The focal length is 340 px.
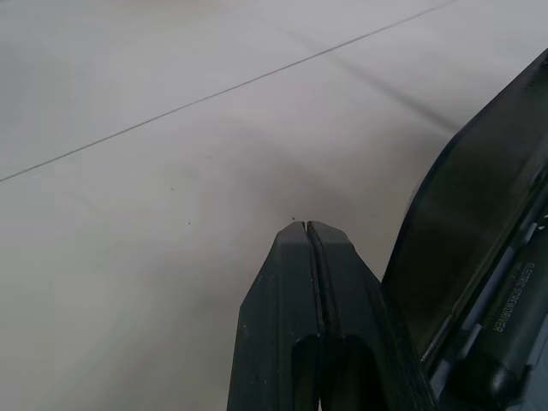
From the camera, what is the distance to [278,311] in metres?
0.061

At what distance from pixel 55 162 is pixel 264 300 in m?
0.147

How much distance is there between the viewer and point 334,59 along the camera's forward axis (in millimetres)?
261

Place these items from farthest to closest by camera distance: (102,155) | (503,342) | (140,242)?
(102,155) > (140,242) > (503,342)

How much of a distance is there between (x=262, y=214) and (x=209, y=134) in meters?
0.062

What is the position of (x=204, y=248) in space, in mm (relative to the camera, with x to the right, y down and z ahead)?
(-28, 17, 137)

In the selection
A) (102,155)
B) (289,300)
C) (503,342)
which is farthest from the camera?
(102,155)

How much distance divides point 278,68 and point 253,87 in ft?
0.110

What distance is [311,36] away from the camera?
0.926 feet

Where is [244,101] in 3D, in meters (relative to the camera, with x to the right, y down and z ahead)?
(-0.018, -0.066, 0.211)

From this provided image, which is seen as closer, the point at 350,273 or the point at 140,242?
the point at 350,273

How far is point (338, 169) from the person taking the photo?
181 millimetres

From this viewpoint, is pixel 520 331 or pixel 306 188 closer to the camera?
pixel 520 331

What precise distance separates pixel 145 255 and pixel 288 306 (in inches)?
3.51

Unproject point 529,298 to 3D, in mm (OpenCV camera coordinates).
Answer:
(75, 27, 97)

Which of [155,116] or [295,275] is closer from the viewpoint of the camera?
[295,275]

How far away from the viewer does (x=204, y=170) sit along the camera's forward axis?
16.7 centimetres

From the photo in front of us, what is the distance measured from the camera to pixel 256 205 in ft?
0.513

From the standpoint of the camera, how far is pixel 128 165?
164 mm

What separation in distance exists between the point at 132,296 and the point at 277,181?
0.084 meters

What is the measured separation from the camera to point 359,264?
71 mm

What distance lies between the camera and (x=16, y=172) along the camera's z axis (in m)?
0.155

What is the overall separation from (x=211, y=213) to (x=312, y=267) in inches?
3.47
